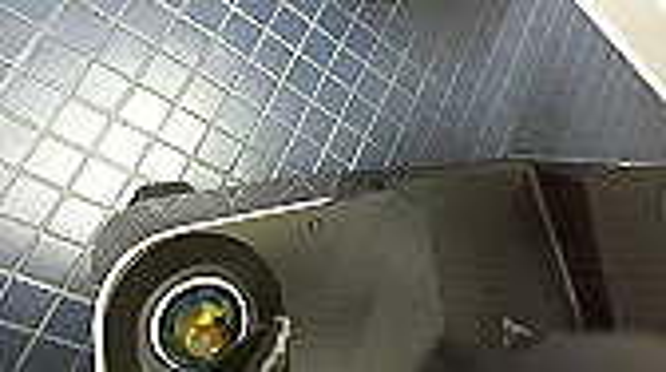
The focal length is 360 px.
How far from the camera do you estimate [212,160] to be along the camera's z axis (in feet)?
1.569

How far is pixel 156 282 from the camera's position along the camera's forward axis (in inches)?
7.72

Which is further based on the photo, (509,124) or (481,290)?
(509,124)

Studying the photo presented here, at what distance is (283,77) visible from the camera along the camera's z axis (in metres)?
0.518

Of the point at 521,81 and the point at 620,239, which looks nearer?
the point at 620,239

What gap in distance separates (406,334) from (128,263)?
7.46 inches

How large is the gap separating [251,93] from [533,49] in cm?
58.6

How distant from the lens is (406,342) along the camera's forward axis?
256mm

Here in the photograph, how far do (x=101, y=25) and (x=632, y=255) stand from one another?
0.643 metres

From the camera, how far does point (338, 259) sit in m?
0.248

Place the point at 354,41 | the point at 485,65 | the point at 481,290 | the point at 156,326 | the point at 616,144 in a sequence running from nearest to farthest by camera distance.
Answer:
the point at 156,326 → the point at 481,290 → the point at 354,41 → the point at 485,65 → the point at 616,144

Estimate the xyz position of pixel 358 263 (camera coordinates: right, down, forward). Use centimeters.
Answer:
(2.2, 4.8, 25.3)

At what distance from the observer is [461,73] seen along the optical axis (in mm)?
645

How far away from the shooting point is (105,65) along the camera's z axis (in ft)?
1.400

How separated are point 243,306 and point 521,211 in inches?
12.00

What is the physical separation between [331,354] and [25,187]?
403 mm

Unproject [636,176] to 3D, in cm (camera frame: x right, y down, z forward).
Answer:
(33.3, -2.1, 38.0)

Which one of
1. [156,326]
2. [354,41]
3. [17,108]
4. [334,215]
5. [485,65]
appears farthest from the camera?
[485,65]

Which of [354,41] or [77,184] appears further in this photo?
[354,41]

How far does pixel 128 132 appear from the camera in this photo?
1.444ft

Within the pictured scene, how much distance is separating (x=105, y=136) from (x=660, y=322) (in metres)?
0.647

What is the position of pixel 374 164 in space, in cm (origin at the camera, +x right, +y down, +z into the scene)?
(7.5, -5.1, 57.3)

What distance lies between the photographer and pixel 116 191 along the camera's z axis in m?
0.438
